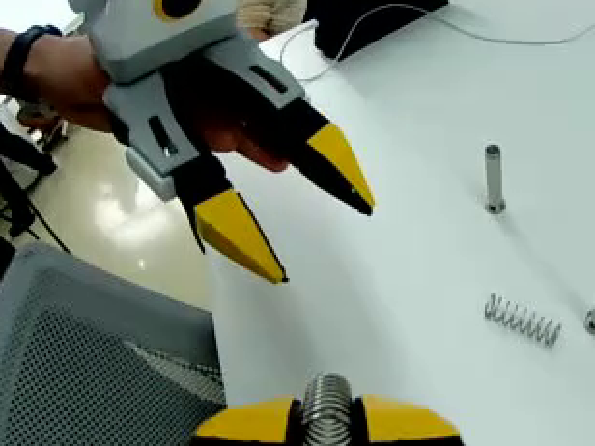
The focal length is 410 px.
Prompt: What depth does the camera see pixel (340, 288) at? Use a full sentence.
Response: From where the picture was taken, pixel (340, 288) is about 0.297 m away.

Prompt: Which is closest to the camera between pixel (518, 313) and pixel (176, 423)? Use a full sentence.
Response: In the comparison between pixel (518, 313) and pixel (176, 423), the closer to the camera is pixel (518, 313).

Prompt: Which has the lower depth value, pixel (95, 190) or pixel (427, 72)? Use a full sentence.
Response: Of pixel (427, 72) and pixel (95, 190), the one nearer the lens is pixel (427, 72).

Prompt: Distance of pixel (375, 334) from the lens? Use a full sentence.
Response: In this image, the depth of pixel (375, 334) is roughly 0.262 m.

